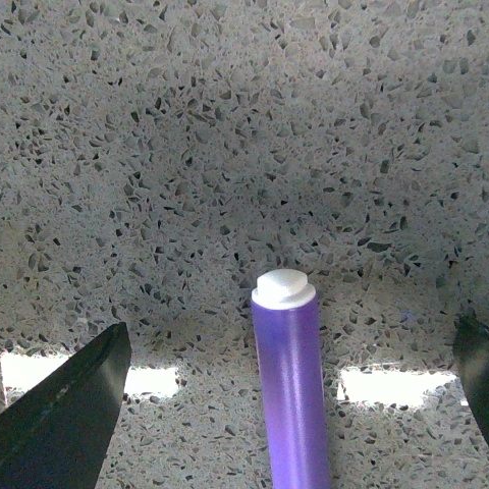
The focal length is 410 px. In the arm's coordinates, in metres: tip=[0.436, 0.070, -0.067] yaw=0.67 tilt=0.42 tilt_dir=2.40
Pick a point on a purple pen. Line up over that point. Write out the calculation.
Purple pen: pixel (283, 300)
Going straight down, the gripper lands at: (284, 335)
Error right in the image ≈ -0.001 m
Error up in the image ≈ 0.011 m
Image right, in the arm's axes = (cos(yaw), sin(yaw)) = (cos(0.67), sin(0.67)) = (0.784, 0.621)
Image up, in the arm's axes = (-sin(yaw), cos(yaw)) = (-0.621, 0.784)
Move = error right · image right + error up · image up = -0.001 · (0.784, 0.621) + 0.011 · (-0.621, 0.784) = (-0.008, 0.008) m
Target = tip + move = (0.436, 0.070) + (-0.008, 0.008) = (0.428, 0.078) m
Distance to move = √((-0.008)² + 0.008²) = 0.011 m
Lined up already (within 0.02 m)? 0.011 < 0.02, so yes
